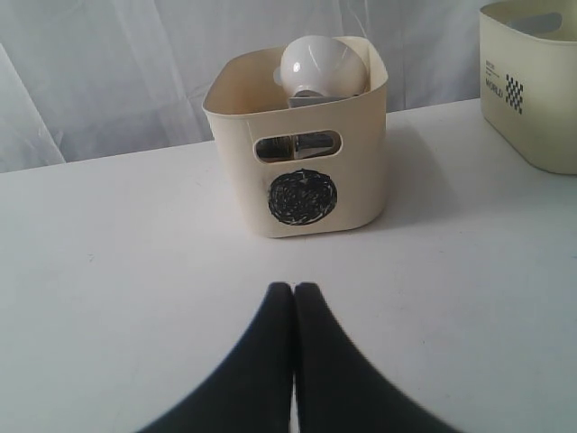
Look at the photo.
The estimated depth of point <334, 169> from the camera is 40.5 centimetres.
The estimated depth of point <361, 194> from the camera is 42.6 centimetres.
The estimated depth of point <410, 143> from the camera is 60.7 centimetres.
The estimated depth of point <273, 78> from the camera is 59.8 centimetres.
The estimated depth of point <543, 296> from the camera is 34.1 centimetres.
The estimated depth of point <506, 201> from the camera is 45.6 centimetres.
